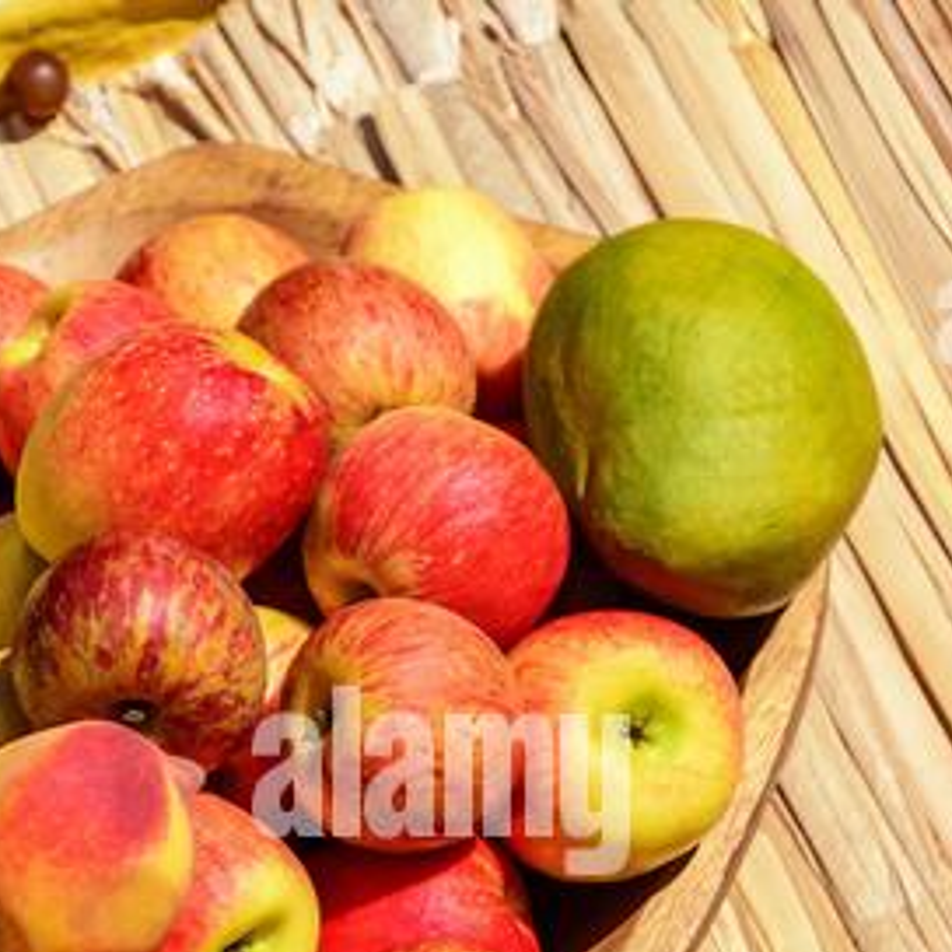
straight-line distance the green mango at [701, 411] to the point at [890, 306] (cm): 31.5
depth reading for the green mango at [701, 411] (cm): 99.5
less depth (the point at [890, 306] vs the point at [68, 845]): point at [68, 845]
greater camera distance (the point at [344, 232], the point at [369, 558]): point at [344, 232]
